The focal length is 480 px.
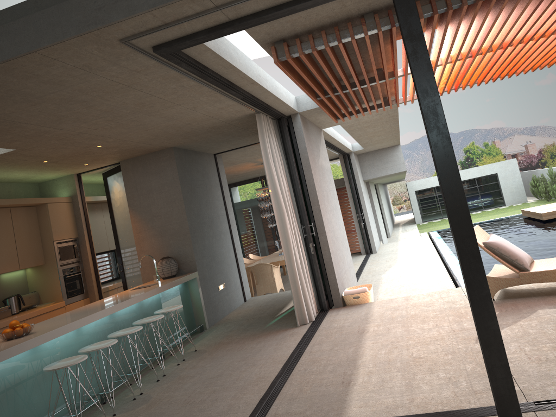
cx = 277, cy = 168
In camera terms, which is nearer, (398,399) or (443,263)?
(398,399)

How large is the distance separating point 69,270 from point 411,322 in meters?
5.46

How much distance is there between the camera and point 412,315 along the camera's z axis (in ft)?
18.8

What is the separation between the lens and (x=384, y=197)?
3028 centimetres

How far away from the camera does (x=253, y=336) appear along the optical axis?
6.34 m

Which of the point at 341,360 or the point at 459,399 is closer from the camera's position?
the point at 459,399

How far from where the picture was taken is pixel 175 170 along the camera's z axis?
7810 millimetres

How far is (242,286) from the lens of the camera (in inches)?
366

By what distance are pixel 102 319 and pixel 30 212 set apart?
307 centimetres

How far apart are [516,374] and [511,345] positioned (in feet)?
2.10

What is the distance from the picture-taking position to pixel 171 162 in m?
7.83

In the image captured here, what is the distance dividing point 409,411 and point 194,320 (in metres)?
4.80

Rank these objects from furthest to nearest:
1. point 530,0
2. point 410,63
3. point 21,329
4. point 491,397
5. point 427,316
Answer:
1. point 427,316
2. point 21,329
3. point 530,0
4. point 491,397
5. point 410,63

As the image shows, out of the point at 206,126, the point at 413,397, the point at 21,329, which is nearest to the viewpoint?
the point at 413,397

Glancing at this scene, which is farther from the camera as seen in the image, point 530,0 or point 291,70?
point 291,70

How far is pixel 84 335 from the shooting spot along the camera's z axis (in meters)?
5.11

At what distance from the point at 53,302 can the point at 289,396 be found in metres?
4.88

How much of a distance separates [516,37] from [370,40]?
72.0 inches

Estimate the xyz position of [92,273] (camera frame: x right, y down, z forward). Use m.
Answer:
(-3.15, 1.79, 8.15)

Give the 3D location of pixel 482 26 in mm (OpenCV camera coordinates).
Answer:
(1865, -1286, 4365)

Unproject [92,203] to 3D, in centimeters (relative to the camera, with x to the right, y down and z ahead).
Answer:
(-354, 68, 917)

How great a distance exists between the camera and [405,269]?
430 inches

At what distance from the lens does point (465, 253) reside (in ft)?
9.54
